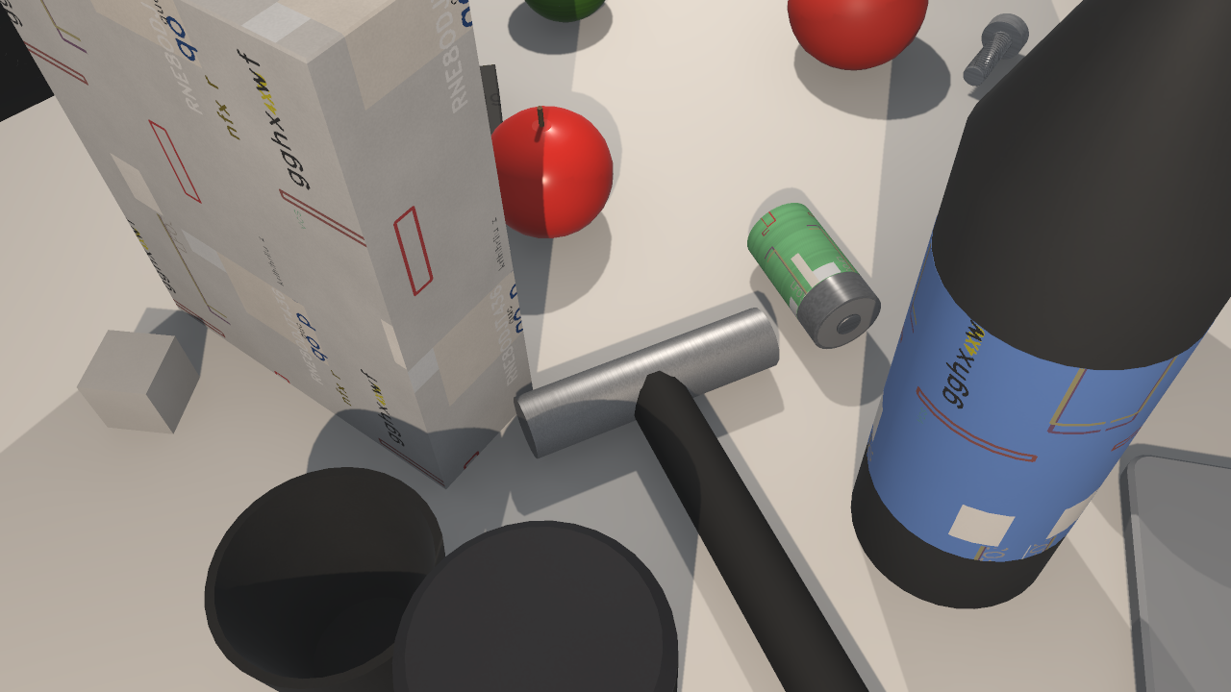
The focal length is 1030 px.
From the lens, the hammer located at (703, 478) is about three hundred eighty-eight millimetres away.
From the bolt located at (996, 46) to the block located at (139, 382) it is four hundred fifty-five millimetres.
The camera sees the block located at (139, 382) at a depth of four hundred eighteen millimetres.
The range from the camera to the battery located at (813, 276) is four hundred thirty-nine millimetres.
